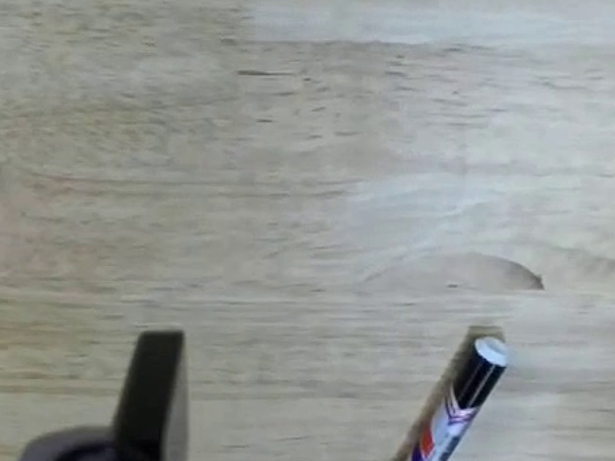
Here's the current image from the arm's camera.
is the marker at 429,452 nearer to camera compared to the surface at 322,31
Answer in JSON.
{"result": false}
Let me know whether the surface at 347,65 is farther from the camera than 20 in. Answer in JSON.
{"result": false}
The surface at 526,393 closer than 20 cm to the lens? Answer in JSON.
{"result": false}
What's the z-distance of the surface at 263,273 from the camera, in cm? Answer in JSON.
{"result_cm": 41.1}
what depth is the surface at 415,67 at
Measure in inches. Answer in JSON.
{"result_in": 14.7}
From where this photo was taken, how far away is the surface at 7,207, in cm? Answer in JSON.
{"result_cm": 39.7}
